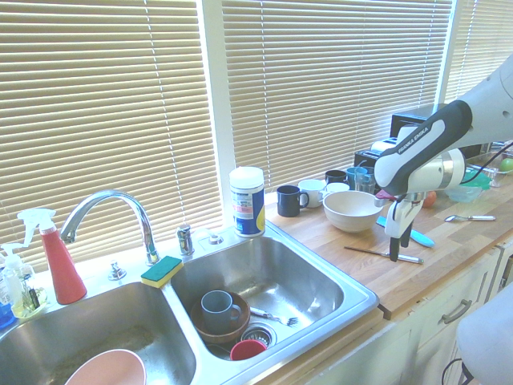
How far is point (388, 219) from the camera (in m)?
0.742
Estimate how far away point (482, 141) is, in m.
0.490
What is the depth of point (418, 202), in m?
0.770
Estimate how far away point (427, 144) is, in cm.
53.7
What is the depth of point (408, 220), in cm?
78.0
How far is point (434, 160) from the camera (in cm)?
62.6
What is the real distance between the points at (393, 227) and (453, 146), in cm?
27.5
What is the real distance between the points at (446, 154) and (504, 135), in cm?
16.5
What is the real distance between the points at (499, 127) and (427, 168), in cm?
17.4
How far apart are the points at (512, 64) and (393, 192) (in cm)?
28.7
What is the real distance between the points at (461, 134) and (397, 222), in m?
0.291
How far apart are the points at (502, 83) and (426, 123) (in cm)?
11.9
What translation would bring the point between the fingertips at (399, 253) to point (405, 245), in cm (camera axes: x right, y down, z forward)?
2.8, -1.6, 2.3
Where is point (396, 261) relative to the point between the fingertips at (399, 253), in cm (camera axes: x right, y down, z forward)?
-2.6, 1.3, -4.0
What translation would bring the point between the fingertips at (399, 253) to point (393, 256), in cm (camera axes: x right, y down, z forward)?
-3.4, 0.0, -4.2
